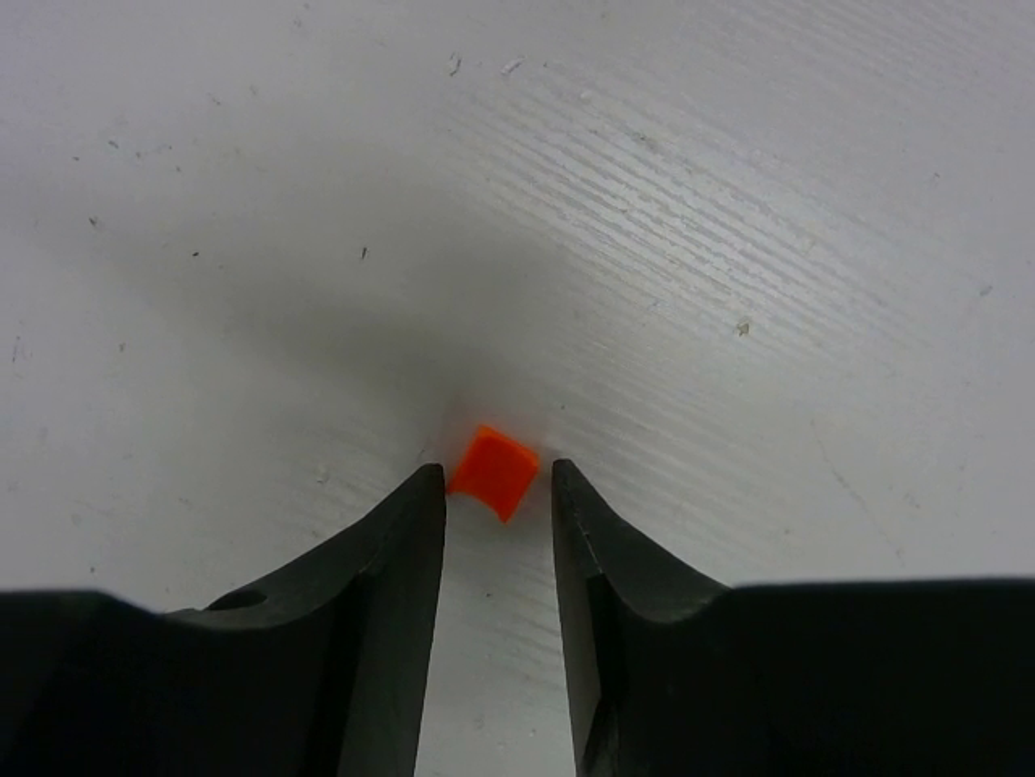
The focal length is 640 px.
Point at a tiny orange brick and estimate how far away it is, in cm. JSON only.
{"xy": [497, 470], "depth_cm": 15.1}
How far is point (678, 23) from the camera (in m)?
0.132
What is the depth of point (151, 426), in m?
0.149
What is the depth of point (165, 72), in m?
0.133
